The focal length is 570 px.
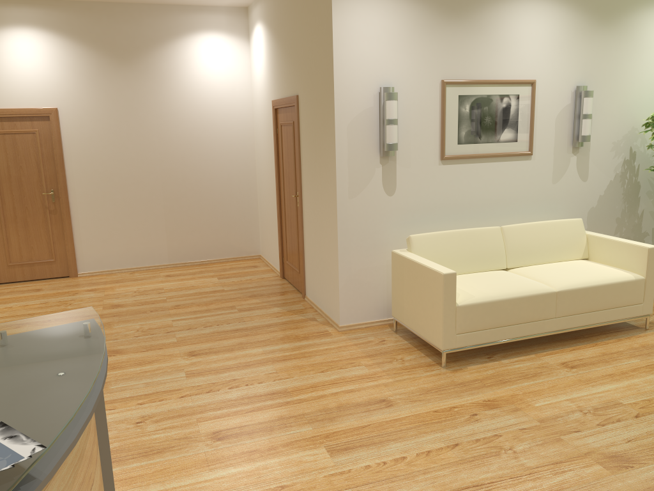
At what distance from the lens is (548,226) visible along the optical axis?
17.2ft

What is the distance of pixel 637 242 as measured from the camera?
494cm

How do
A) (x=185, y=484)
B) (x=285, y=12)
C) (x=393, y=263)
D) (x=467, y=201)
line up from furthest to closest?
(x=285, y=12) > (x=467, y=201) > (x=393, y=263) > (x=185, y=484)

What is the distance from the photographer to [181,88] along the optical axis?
730cm

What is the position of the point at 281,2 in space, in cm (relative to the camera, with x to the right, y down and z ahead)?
(-47, -252, 587)

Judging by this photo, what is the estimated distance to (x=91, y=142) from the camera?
7062mm

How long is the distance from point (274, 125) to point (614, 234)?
390cm

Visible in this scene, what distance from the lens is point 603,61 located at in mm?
5521

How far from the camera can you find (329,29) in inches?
183

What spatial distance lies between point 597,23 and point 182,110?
4.88 meters

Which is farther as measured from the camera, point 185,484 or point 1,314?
point 1,314

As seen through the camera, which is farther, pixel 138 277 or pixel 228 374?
pixel 138 277

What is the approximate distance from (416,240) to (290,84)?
2236 millimetres

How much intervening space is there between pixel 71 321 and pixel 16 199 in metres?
5.68

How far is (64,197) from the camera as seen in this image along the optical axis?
707cm

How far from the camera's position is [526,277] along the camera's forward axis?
192 inches

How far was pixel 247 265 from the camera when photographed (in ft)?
25.1

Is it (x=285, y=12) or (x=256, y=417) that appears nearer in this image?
(x=256, y=417)

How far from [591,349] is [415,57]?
2.82 m

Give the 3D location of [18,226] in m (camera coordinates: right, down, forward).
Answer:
(-3.80, -0.23, 6.98)

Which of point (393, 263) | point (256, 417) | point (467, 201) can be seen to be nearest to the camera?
point (256, 417)

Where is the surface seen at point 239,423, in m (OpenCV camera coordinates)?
(-0.55, 1.12, 3.56)

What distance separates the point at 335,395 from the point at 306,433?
1.71ft
